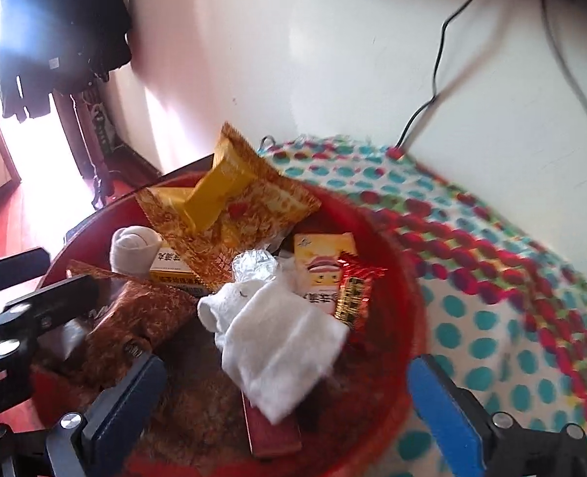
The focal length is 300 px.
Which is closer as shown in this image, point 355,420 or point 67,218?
point 355,420

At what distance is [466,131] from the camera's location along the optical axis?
338mm

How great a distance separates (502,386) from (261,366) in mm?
198

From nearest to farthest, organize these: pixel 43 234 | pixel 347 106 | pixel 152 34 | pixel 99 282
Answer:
1. pixel 99 282
2. pixel 347 106
3. pixel 152 34
4. pixel 43 234

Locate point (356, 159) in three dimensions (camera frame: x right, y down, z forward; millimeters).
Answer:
(90, -115, 420)

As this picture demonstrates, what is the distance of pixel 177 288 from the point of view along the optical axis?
0.233 m

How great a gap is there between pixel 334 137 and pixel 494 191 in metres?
0.271

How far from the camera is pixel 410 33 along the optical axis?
31.9 cm

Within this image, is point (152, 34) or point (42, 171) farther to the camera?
point (42, 171)

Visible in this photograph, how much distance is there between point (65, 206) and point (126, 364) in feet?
6.299

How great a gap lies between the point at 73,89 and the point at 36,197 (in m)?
1.325

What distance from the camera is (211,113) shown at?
79.1 cm

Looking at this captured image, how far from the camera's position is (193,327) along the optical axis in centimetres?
22.1

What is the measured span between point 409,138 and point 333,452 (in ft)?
1.354

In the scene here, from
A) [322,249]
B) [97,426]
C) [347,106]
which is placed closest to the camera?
[97,426]

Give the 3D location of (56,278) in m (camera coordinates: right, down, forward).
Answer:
(-0.223, 0.031, 0.218)

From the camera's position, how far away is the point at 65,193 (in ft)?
5.275

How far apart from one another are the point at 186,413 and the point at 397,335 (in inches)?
6.37

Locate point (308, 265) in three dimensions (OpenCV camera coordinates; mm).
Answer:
(11, 21, 231)

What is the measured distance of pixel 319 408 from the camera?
17.6cm

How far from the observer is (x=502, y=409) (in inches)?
6.44

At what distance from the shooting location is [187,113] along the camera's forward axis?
904mm

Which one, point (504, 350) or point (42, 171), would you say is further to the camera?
point (42, 171)
